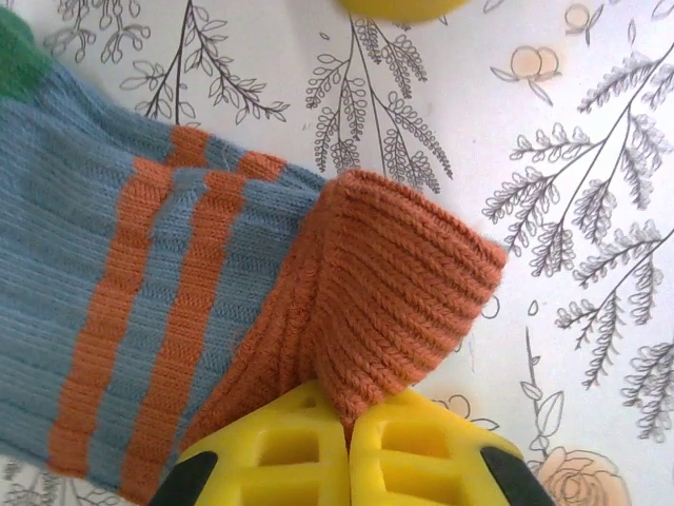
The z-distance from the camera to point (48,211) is 10cm.
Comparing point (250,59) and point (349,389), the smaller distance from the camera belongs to point (349,389).
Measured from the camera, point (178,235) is 10cm away.
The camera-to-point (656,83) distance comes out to 11cm.
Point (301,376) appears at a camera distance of 9cm.
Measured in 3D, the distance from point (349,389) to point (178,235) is 6cm.
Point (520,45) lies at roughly 12cm from the camera.
